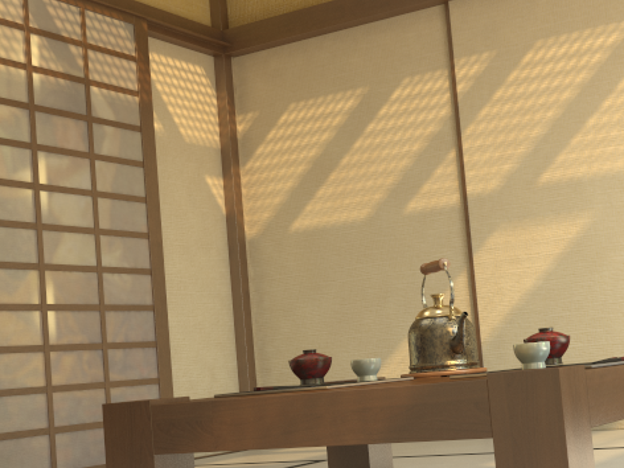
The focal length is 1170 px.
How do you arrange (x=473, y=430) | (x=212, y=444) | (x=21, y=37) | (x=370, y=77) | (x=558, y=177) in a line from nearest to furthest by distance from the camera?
1. (x=473, y=430)
2. (x=212, y=444)
3. (x=21, y=37)
4. (x=558, y=177)
5. (x=370, y=77)

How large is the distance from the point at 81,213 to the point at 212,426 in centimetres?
335

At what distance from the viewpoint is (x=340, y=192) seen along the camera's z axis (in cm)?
636

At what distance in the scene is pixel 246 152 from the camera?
671cm

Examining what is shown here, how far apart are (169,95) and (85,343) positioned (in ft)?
5.22

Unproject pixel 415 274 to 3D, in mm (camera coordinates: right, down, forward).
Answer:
(541, 210, 6093)

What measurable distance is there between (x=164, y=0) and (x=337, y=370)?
2.22 metres

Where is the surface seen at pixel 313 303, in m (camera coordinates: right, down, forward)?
(0.01, 0.38, 6.41)

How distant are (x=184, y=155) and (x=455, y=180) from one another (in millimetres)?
1483

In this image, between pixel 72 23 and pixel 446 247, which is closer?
pixel 72 23

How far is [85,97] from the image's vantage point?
562 cm

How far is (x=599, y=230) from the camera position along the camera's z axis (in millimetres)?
5556

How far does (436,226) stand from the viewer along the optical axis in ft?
19.8

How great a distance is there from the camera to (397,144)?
620 centimetres

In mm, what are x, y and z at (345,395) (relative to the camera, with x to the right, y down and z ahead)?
(62, 295, 2131)

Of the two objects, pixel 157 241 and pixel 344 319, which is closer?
pixel 157 241

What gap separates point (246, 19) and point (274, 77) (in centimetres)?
39

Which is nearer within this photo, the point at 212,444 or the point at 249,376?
the point at 212,444

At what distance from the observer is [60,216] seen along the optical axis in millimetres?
5367

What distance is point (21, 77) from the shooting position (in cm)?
528

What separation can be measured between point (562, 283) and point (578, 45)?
1155mm

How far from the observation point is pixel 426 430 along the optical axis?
2042mm

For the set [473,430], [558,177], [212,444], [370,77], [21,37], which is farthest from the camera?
[370,77]
